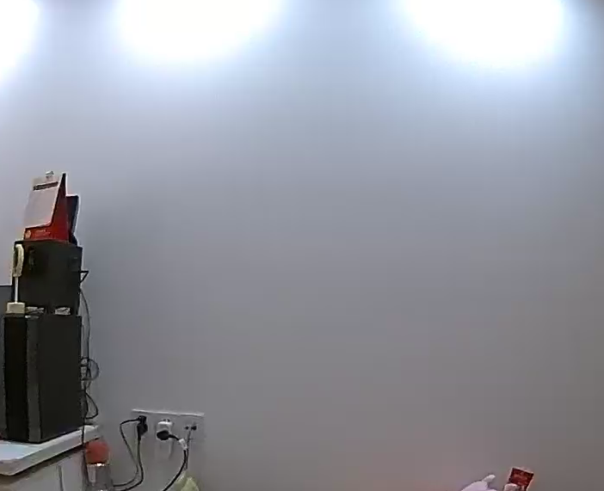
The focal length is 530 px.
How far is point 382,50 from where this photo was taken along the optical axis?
177.5 cm

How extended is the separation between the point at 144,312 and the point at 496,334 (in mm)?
1129

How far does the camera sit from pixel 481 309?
62.59 inches

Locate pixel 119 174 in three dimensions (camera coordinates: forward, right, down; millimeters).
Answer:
(1761, -629, -265)

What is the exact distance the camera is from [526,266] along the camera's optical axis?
160.5 centimetres

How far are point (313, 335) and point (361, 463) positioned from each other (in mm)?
426

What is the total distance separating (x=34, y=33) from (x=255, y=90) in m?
1.059

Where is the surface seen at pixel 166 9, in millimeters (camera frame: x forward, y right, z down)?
(1881, -529, -937)

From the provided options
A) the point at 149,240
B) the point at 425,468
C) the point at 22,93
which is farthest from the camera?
the point at 22,93

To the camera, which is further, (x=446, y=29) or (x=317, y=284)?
(x=446, y=29)

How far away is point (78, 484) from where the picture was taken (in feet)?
4.595

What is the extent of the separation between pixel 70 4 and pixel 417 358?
1964 millimetres

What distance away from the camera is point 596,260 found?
5.228 ft

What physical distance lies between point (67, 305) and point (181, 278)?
37.6 cm

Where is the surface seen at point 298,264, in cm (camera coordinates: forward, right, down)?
(165.2, -1.2, 5.8)

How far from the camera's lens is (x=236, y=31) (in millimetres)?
1831

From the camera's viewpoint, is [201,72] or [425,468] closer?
[425,468]

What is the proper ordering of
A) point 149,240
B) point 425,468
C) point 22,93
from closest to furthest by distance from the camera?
1. point 425,468
2. point 149,240
3. point 22,93

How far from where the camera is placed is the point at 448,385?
5.095ft

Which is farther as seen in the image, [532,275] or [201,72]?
[201,72]

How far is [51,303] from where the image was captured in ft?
4.743

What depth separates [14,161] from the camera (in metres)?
1.822

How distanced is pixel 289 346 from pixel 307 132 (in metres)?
0.697
